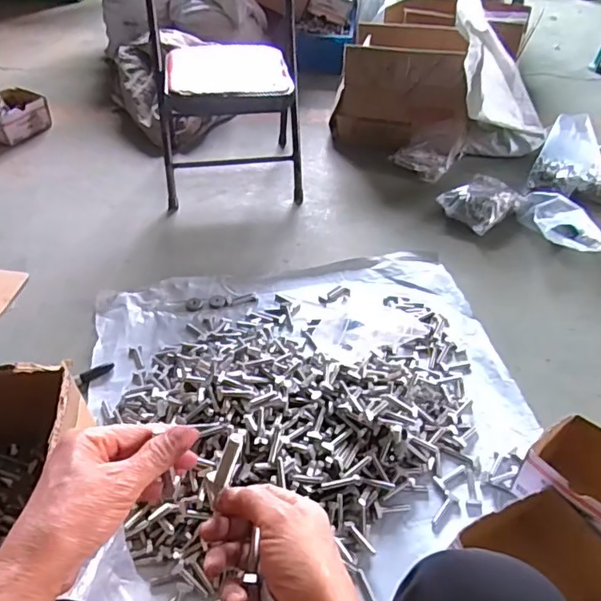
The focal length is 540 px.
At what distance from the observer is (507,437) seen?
2.744ft

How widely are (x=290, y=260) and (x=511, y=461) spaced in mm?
585

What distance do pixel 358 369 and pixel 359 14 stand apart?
4.942ft

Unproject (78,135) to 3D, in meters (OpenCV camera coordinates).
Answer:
(-0.654, -0.485, 1.580)

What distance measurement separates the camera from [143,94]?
1554 mm

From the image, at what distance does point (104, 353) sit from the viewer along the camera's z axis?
3.153 feet

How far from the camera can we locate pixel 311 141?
155.4 centimetres

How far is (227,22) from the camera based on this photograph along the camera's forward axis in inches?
70.00

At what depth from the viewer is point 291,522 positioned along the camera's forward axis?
0.307 metres

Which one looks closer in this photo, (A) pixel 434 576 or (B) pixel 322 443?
(A) pixel 434 576

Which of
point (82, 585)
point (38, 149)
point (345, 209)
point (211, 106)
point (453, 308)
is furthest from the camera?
point (38, 149)

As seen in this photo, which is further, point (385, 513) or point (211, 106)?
point (211, 106)

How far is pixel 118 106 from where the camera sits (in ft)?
5.489

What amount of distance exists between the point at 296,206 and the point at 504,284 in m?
0.523

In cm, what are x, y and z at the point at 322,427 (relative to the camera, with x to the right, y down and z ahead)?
(3.2, 18.7, 78.9)

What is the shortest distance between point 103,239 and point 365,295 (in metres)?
0.611

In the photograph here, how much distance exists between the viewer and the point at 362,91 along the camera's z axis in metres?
1.452

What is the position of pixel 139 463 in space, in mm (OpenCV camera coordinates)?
(-98, 99, 326)

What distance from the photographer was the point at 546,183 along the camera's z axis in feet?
4.203

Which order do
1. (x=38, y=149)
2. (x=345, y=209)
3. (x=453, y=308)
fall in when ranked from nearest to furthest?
(x=453, y=308) < (x=345, y=209) < (x=38, y=149)

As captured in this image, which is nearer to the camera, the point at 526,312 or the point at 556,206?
the point at 526,312

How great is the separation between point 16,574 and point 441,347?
2.638 ft

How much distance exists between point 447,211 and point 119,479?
1.090m
